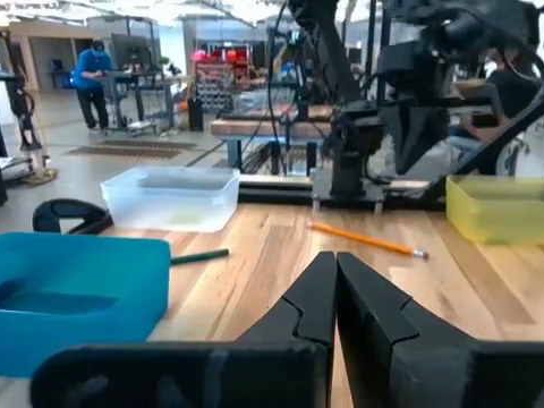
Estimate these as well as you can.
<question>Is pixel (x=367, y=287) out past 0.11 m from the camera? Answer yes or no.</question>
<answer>No</answer>
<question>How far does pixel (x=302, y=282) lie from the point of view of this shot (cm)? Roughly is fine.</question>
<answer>8</answer>
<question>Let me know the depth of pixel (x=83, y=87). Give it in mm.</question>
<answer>4843</answer>
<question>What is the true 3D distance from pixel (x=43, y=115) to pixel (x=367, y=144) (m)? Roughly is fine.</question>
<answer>5.80</answer>
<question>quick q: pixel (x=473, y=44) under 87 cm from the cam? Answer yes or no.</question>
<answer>Yes</answer>
